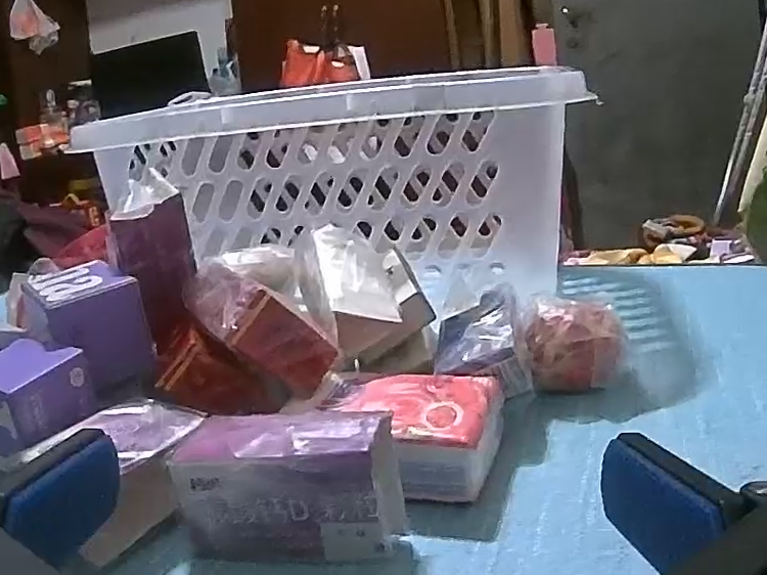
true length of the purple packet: 67 mm
